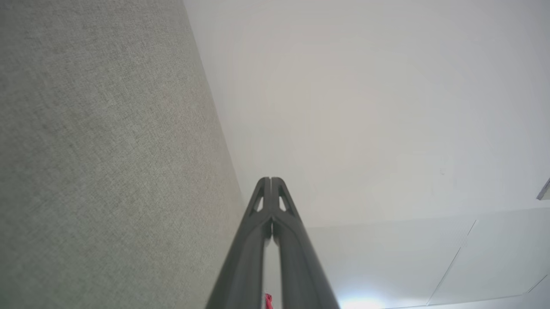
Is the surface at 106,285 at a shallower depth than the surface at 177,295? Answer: Yes.
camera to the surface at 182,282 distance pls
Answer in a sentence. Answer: From where the picture was taken, the surface at 182,282 is about 217 millimeters away.
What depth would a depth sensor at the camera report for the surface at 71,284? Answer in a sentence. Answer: Seen from the camera, the surface at 71,284 lies at a depth of 119 millimeters.
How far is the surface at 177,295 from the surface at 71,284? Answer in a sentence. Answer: The direct distance between the surface at 177,295 and the surface at 71,284 works out to 111 millimeters.
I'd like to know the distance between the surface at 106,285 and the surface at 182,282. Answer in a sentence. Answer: From the surface at 106,285 to the surface at 182,282 it is 90 millimeters.
